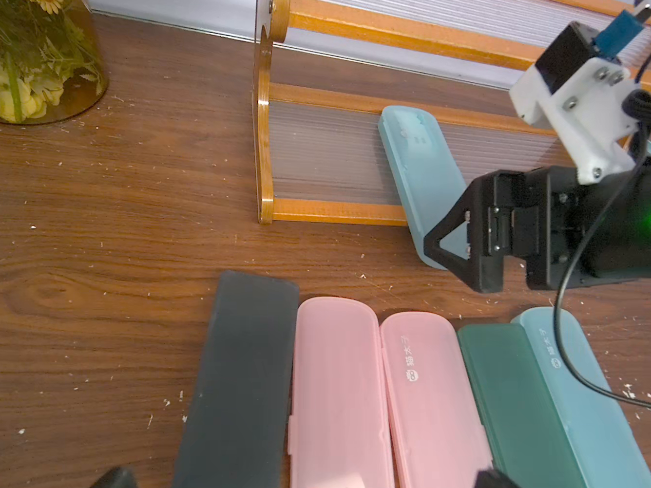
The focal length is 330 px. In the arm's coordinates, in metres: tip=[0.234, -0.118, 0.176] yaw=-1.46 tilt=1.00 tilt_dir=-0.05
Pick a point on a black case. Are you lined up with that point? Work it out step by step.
Black case: pixel (237, 403)
Spot straight below the gripper: (264, 480)
Error right in the picture ≈ -0.021 m
Error up in the picture ≈ 0.045 m
Picture right, in the arm's axes = (cos(yaw), sin(yaw)) = (cos(-1.46), sin(-1.46)) = (0.111, -0.994)
Picture up, in the arm's axes = (-sin(yaw), cos(yaw)) = (0.994, 0.111)
Move = error right × picture right + error up × picture up = -0.021 × (0.111, -0.994) + 0.045 × (0.994, 0.111) = (0.042, 0.026) m
Goal = tip + move = (0.234, -0.118) + (0.042, 0.026) = (0.276, -0.092) m
Distance to move = √(0.042² + 0.026²) = 0.049 m
Lined up (within 0.02 m)? 0.049 ≥ 0.02, so no
